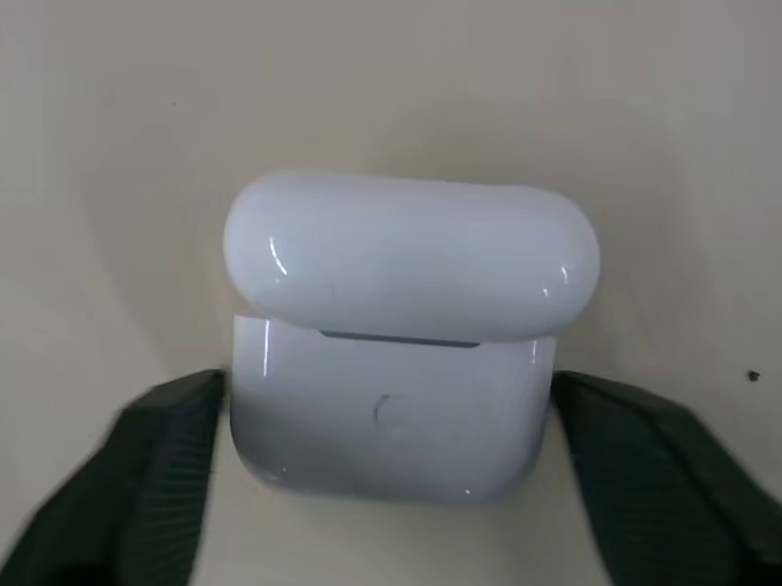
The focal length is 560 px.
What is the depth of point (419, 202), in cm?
7.5
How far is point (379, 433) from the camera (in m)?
0.087
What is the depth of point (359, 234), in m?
0.073
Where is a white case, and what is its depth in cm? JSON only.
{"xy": [412, 256], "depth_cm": 7.3}
